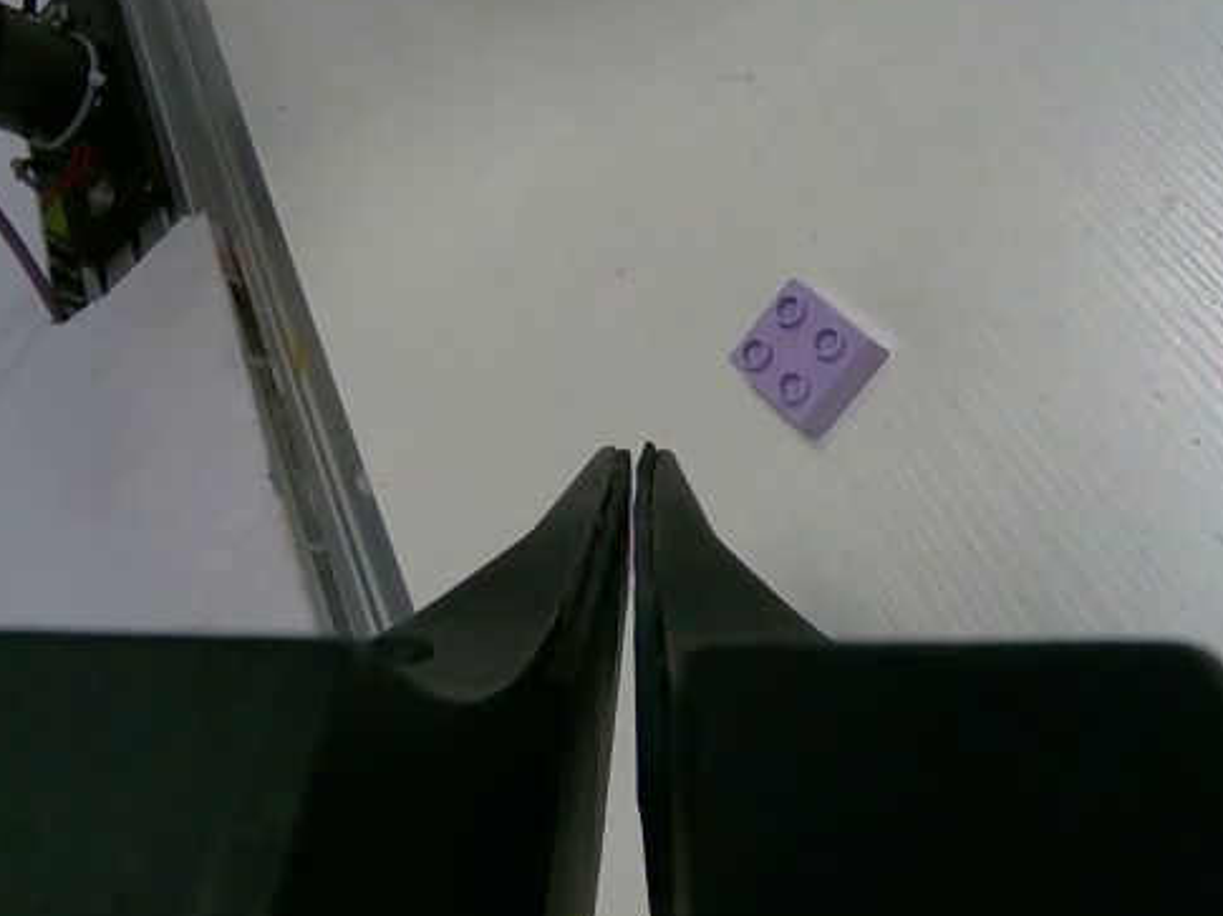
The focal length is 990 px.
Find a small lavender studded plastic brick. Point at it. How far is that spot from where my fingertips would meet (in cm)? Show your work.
Where the fingertips would meet: at (634, 473), depth ≈ 14.9 cm
Small lavender studded plastic brick: at (808, 359), depth ≈ 28.1 cm
Forward = object depth - fingertip depth = 28.1 - 14.9 = 13.2 cm
Right of the fingertips ≈ 4.4 cm
Down from the fingertips ≈ -1.8 cm
Straight-line distance = √(forward² + right² + down²) = √(13.2² + 4.4² + (-1.8)²) = 14.0 cm
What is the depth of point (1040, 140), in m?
0.279
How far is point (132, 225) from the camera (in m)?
0.508
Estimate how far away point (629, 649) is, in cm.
7.6
